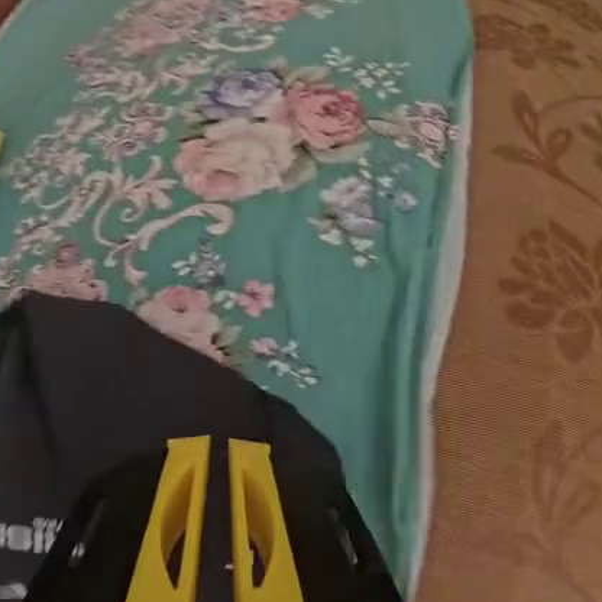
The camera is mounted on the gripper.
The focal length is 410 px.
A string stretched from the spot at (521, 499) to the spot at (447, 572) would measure 10.8 cm.
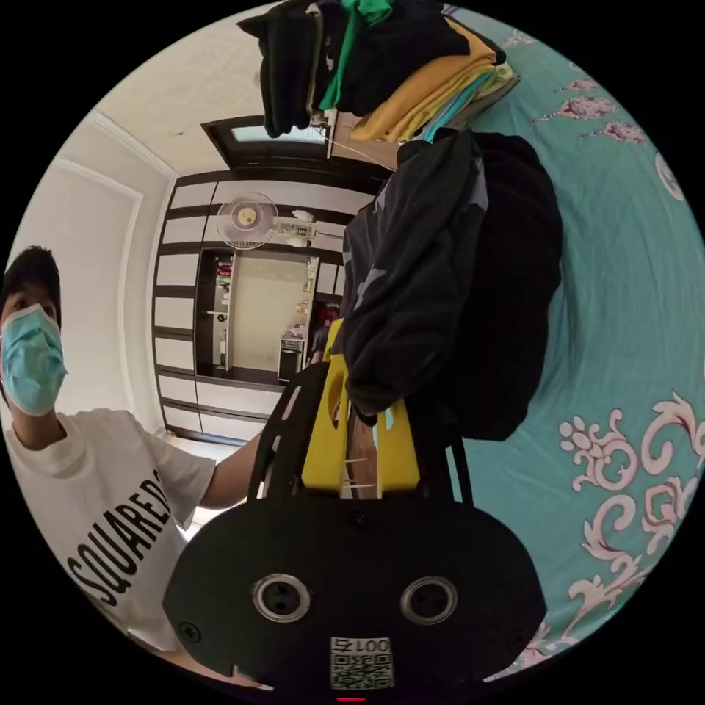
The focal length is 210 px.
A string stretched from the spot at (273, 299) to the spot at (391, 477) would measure 341.6 cm.
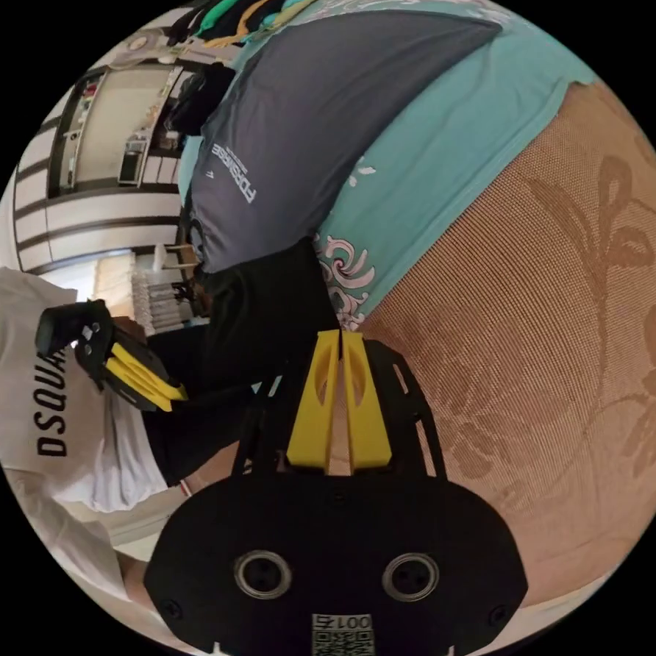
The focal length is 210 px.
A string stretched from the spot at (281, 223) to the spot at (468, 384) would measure 34.3 cm.
